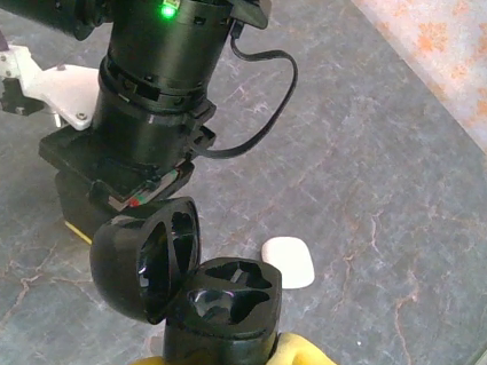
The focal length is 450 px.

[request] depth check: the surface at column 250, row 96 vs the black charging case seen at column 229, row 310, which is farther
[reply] That's the surface at column 250, row 96.
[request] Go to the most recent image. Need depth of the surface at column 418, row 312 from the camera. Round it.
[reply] Depth: 0.45 meters.
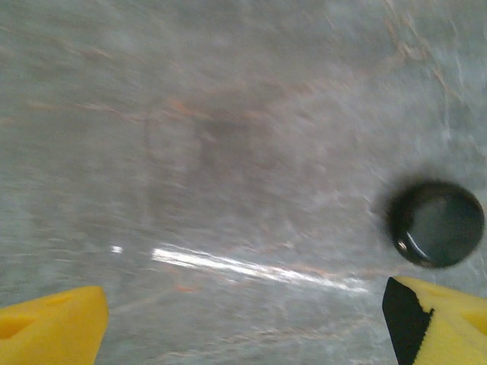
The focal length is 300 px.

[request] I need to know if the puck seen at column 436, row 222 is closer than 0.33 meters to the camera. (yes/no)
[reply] Yes
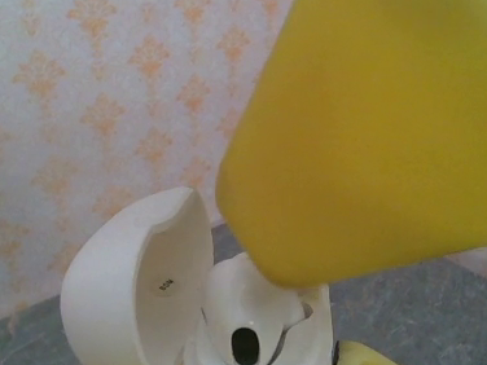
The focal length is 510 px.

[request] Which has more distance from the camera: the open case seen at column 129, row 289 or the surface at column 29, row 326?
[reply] I'd go with the surface at column 29, row 326.
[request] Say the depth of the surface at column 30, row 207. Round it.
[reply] Somewhere near 0.62 meters.
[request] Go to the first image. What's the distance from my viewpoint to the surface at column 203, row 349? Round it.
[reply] It's about 0.07 meters away.
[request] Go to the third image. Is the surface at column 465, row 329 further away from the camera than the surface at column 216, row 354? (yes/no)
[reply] Yes
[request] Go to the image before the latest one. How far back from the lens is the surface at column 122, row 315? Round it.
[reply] It's about 0.17 meters away.
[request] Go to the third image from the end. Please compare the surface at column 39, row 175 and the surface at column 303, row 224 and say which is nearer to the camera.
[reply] The surface at column 39, row 175.
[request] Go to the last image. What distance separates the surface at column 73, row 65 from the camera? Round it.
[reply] 0.59 meters or so.
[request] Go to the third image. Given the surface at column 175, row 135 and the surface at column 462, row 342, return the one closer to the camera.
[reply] The surface at column 462, row 342 is closest.
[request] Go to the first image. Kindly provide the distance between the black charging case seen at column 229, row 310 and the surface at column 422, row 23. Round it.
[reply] Best guess: 0.79 meters.
